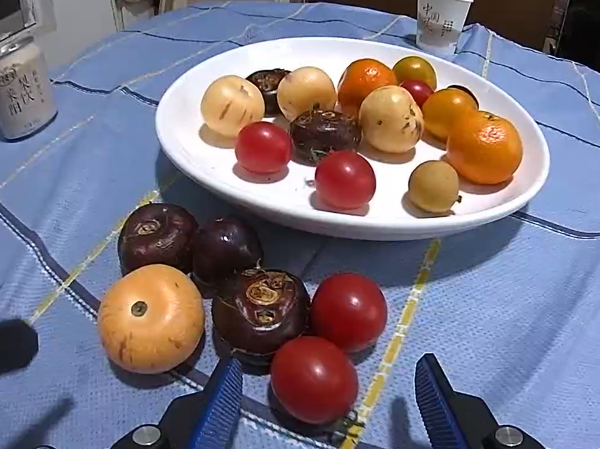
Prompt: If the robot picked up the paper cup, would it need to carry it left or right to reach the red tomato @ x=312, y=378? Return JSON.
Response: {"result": "left"}

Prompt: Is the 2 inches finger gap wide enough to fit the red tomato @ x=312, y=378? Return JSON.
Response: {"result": true}

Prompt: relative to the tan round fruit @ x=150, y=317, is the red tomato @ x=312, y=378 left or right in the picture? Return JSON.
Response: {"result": "right"}

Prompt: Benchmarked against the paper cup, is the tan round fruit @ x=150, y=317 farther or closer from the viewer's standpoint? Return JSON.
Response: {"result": "closer"}

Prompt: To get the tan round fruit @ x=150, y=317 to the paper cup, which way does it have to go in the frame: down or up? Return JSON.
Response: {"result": "up"}

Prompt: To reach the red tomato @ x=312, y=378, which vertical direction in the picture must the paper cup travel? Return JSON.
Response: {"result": "down"}

